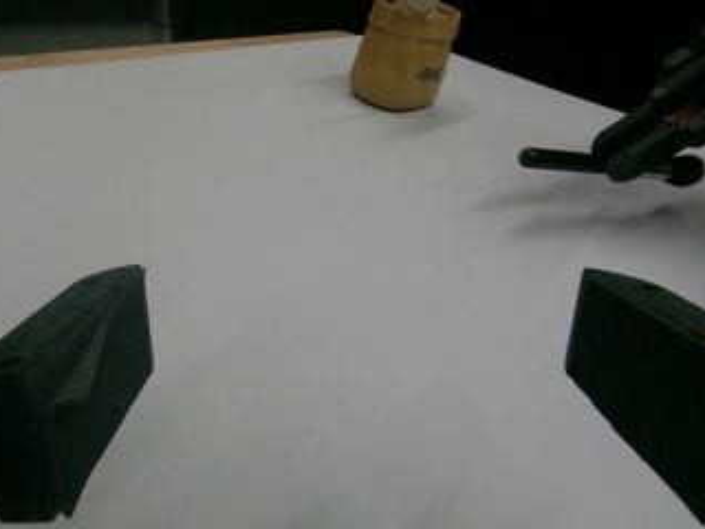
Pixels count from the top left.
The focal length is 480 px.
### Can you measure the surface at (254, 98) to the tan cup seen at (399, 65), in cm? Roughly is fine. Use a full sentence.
The segment joining the surface at (254, 98) and the tan cup seen at (399, 65) has a length of 12 centimeters.

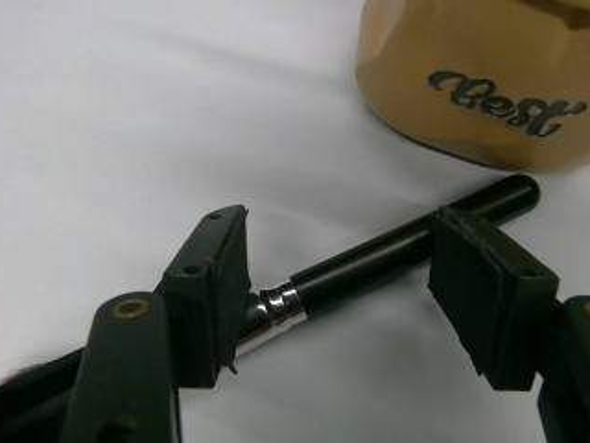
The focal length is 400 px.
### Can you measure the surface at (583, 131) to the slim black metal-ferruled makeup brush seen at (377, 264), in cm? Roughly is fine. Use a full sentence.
The segment joining the surface at (583, 131) and the slim black metal-ferruled makeup brush seen at (377, 264) has a length of 6 centimeters.

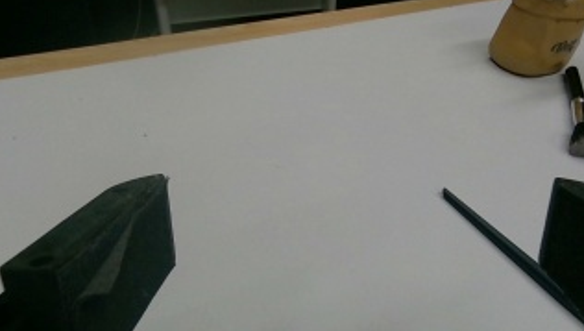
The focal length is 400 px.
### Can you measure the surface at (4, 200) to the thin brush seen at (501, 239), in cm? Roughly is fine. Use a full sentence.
The segment joining the surface at (4, 200) and the thin brush seen at (501, 239) has a length of 30 centimeters.

